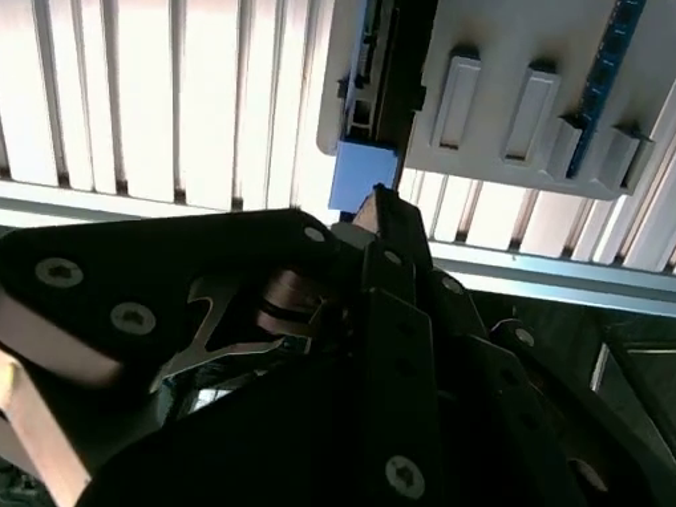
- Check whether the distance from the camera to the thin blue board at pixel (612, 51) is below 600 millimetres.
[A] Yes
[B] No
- A
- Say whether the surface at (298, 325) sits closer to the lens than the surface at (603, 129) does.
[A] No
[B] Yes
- B
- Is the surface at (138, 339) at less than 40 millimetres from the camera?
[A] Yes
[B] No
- B
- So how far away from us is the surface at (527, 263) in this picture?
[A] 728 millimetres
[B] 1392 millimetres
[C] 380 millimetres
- C
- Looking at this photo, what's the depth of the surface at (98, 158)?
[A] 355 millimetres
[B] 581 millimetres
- A
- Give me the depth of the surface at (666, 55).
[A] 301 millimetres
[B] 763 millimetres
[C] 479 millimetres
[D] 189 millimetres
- A
